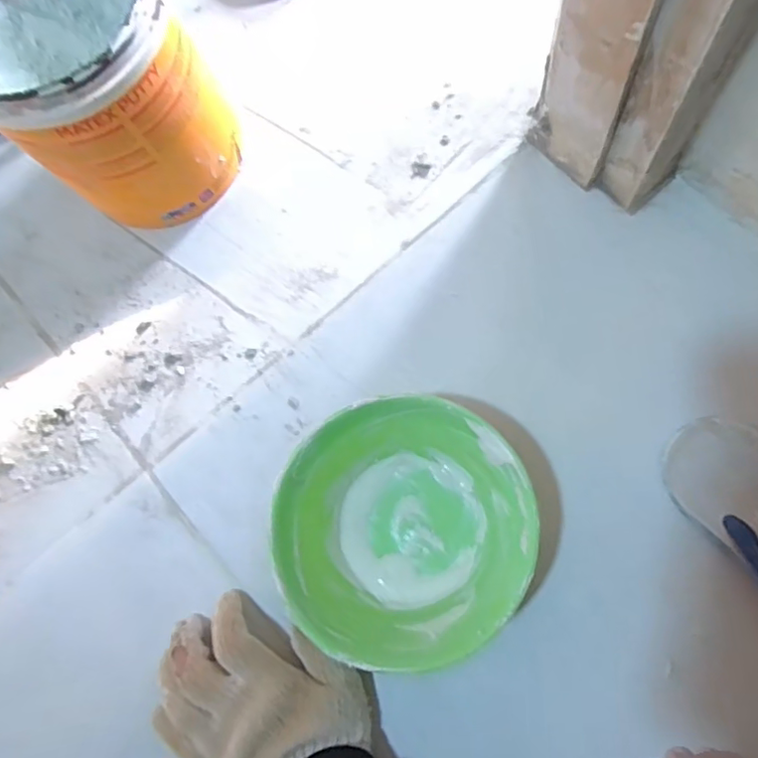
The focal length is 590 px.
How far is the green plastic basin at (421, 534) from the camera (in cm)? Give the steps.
Opposite edges: (404, 394), (404, 674)
Real size: about 19.3 cm
Size in the image = 674 - 394 = 280 px
Depth = focal length * real size / size in the image = 590 * 19.3 / 280 = 40.7 cm
